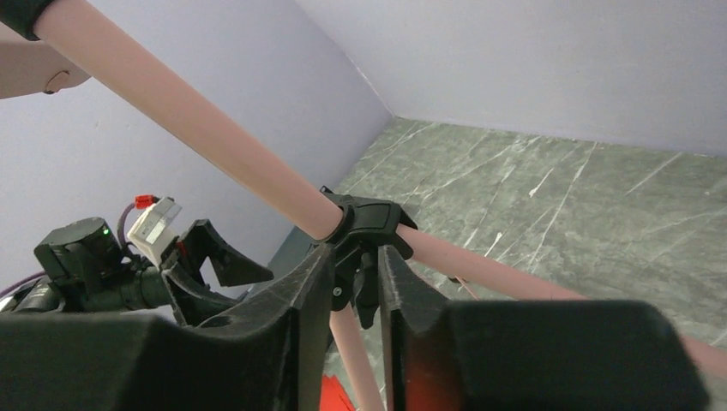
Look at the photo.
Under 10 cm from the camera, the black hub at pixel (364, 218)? No.
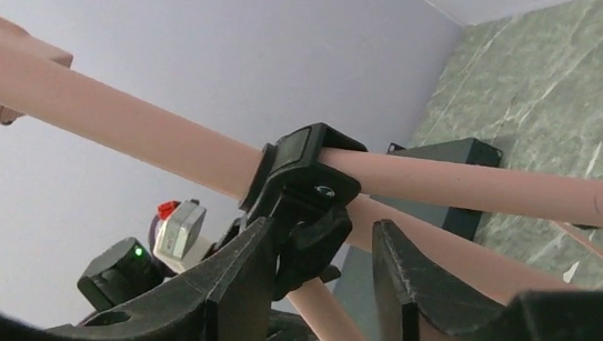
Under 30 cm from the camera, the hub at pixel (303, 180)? Yes.
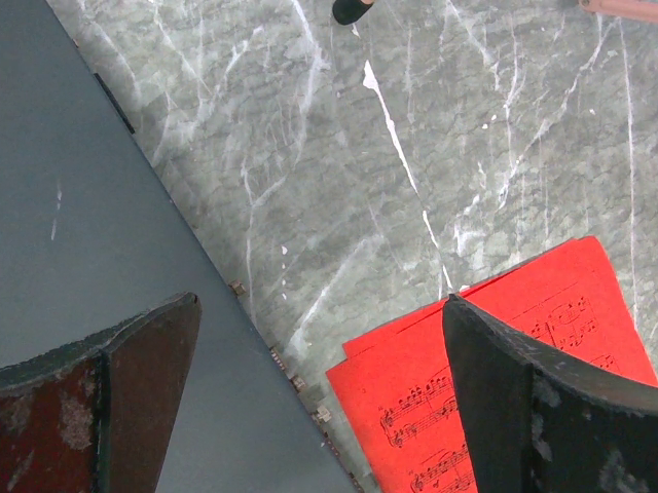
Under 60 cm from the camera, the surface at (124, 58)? Yes.
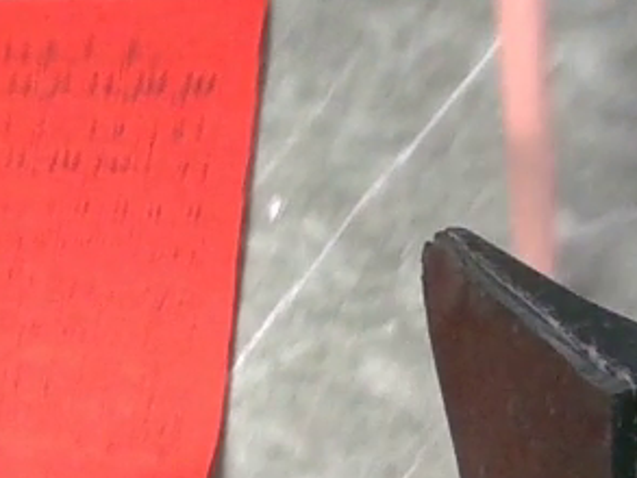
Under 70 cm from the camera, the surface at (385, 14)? Yes.
